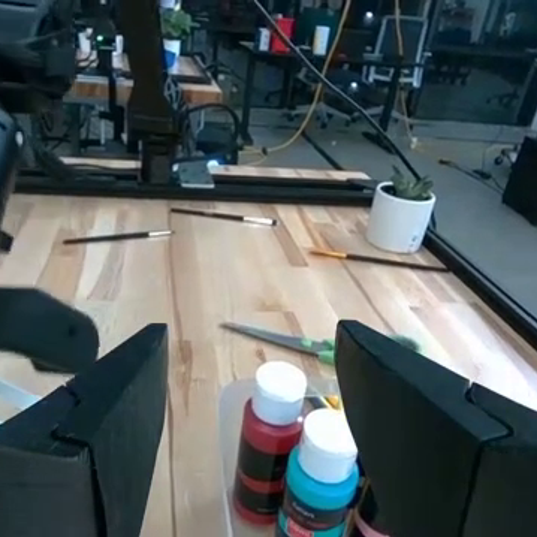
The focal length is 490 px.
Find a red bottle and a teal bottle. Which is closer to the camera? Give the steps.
Red bottle: at (265, 434), depth ≈ 24.8 cm
Teal bottle: at (320, 467), depth ≈ 22.5 cm
Comparison: 22.5 < 24.8
Closer: teal bottle
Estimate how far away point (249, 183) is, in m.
0.79
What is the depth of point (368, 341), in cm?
9.4
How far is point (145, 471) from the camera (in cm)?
8.5
